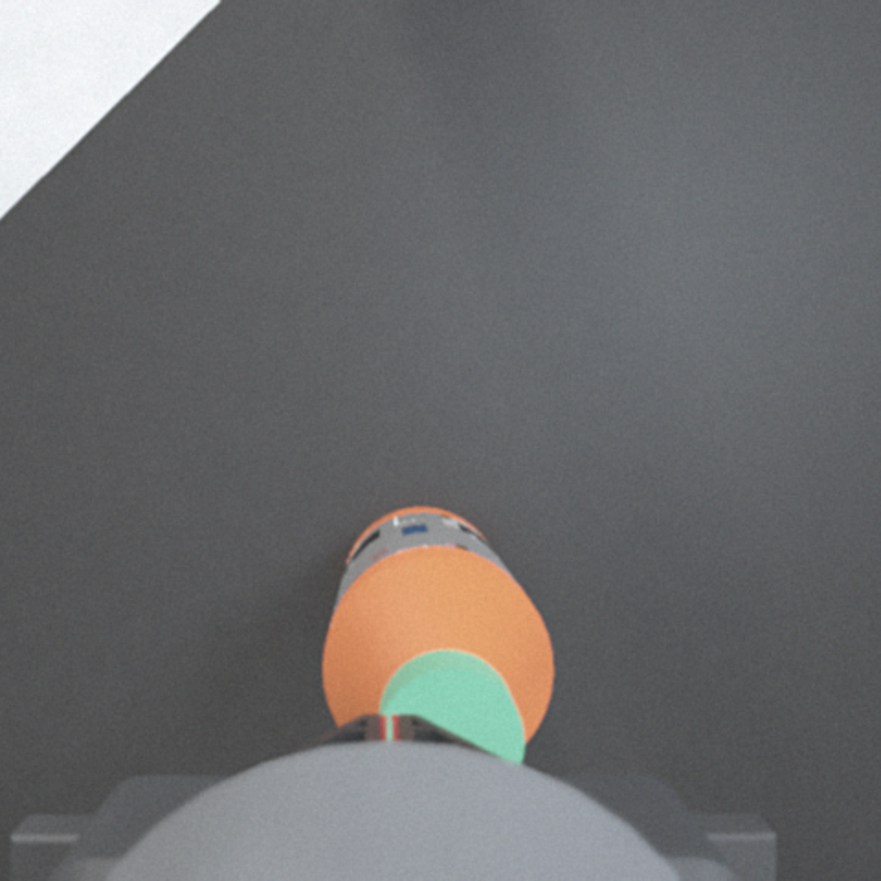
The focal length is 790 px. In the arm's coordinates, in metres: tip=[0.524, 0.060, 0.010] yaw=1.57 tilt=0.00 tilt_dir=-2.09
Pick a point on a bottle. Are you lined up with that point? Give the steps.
Bottle: pixel (437, 634)
Spot straight below the gripper: (389, 709)
Gap right in the picture ~ 0.011 m
Gap up in the picture ~ 0.009 m
Picture right, in the arm's axes = (cos(yaw), sin(yaw)) = (cos(1.57), sin(1.57)) = (0.001, 1.000)
Picture up, in the arm's axes = (-sin(yaw), cos(yaw)) = (-1.000, 0.001)
Move = gap right * picture right + gap up * picture up = 0.011 * (0.001, 1.000) + 0.009 * (-1.000, 0.001) = (-0.009, 0.011) m
New position = tip + move = (0.524, 0.060) + (-0.009, 0.011) = (0.515, 0.071) m
Distance to move = sqrt((-0.009)**2 + 0.011**2) = 0.014 m
Lined up (within 0.02 m)? 0.014 < 0.02, so yes
